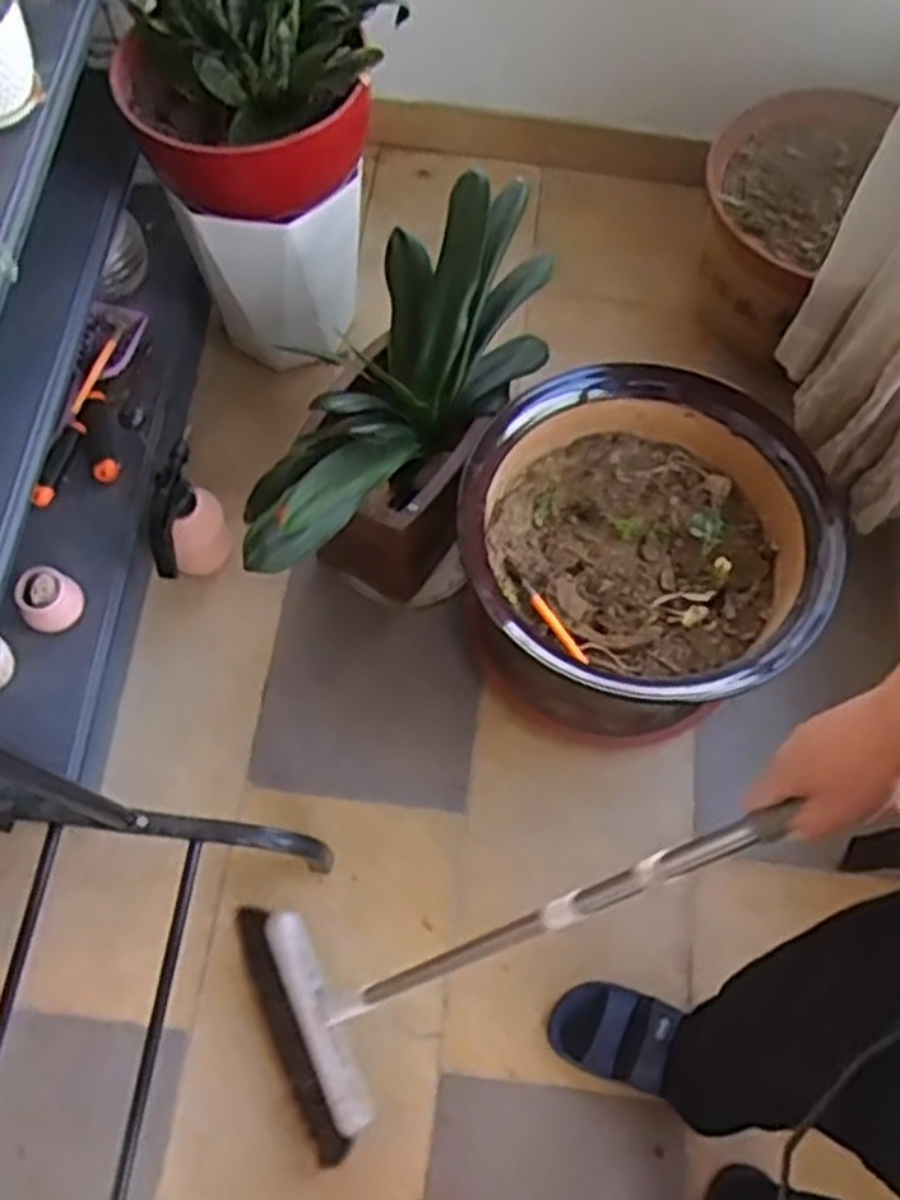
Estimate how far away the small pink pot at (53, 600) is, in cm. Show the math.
Opposite edges: (13, 598), (85, 598)
True size ≈ 9.0 cm
Size in the image = 85 - 13 = 72 px
Focal length ≈ 940 px
Depth = focal length * true size / size in the image = 940 * 9.0 / 72 = 117.5 cm
